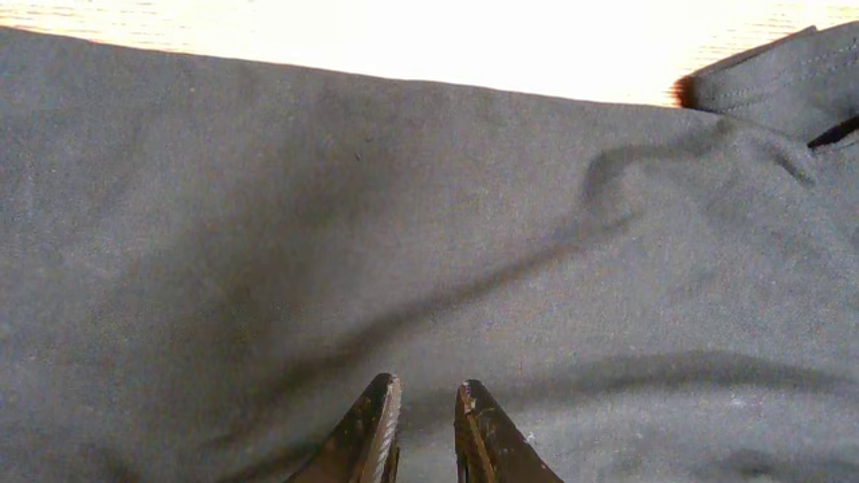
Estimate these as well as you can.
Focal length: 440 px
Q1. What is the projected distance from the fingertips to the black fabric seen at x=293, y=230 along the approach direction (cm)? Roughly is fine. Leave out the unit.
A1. 9

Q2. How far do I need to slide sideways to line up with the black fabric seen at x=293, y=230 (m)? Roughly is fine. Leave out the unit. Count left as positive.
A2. 0.05

